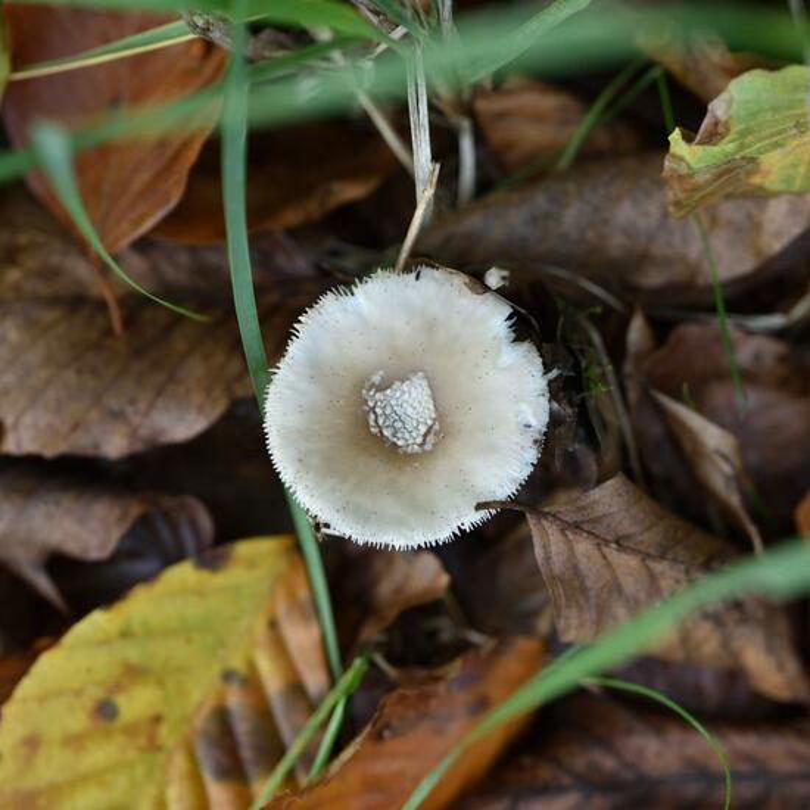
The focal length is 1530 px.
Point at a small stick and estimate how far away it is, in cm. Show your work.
Pixel: (417, 218)
Endpoints: (396, 271), (438, 164)
Span in pixels = sqrt((438 - 396)^2 + (271 - 164)^2) = 115 px
True span: about 2.0 cm
Distance from the camera = focal length * true span / span in pixels = 1530 * 2.0 / 115 = 26.6 cm
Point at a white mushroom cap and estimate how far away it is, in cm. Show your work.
Pixel: (407, 407)
Endpoints: (295, 492), (510, 330)
Span in pixels = sqrt((510 - 295)^2 + (492 - 330)^2) = 269 px
True span: about 4.7 cm
Distance from the camera = focal length * true span / span in pixels = 1530 * 4.7 / 269 = 26.7 cm
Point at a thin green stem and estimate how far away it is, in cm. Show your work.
Pixel: (710, 265)
Endpoints: (660, 74), (742, 413)
Span in pixels = sqrt((742 - 660)^2 + (413 - 74)^2) = 349 px
True span: about 7.1 cm
Distance from the camera = focal length * true span / span in pixels = 1530 * 7.1 / 349 = 31.1 cm
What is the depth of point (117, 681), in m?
0.306
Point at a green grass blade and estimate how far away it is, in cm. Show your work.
Pixel: (252, 317)
Endpoints: (234, 30), (336, 675)
Span in pixels = sqrt((336 - 234)^2 + (675 - 30)^2) = 653 px
True span: about 11.2 cm
Distance from the camera = focal length * true span / span in pixels = 1530 * 11.2 / 653 = 26.2 cm
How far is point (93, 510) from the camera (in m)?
0.322
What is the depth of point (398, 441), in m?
0.278
